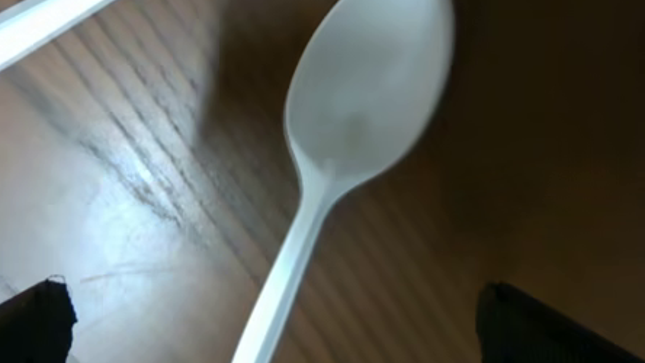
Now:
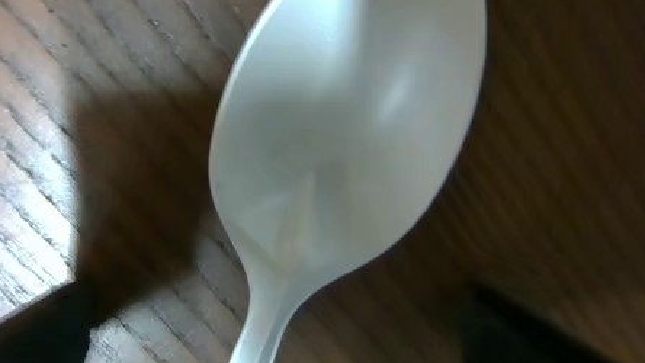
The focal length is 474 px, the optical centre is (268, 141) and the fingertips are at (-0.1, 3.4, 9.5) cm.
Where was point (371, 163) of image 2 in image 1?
[384, 108]
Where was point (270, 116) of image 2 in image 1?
[332, 66]
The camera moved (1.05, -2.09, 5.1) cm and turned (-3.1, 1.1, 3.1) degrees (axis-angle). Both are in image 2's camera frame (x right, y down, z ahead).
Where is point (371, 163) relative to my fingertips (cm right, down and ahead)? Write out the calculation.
Same point in image 1: (384, 108)
Lens distortion: small
Without the rotation = (384, 108) rotated by (3.1, -1.1, -3.1) degrees = (372, 76)
Disparity in y = 76 − 163 = -87 px
Pixels from centre = 76 − 141 = -65 px
Depth = (focal length × move down − pixels from centre × move ahead) / disparity = (474 × (-2.09) − (-65) × 5.1) / (-87) = (-990.66 − (-331.5)) / (-87) = -659.16 / (-87) = 7.6 cm
Right of the camera = (x − centre x) × depth / focal length = (371 − 268) × 7.6 / 474 = 1.7 cm
Down from the camera = (y − centre y) × depth / focal length = (163 − 141) × 7.6 / 474 = 0.4 cm
Offset = (right, down, depth) − fingertips = (1.7, 0.4, 7.6) − (-0.1, 3.4, 9.5) = (1.8, -3.0, -1.9) cm
If I closed now, would that point be between the fingertips? no
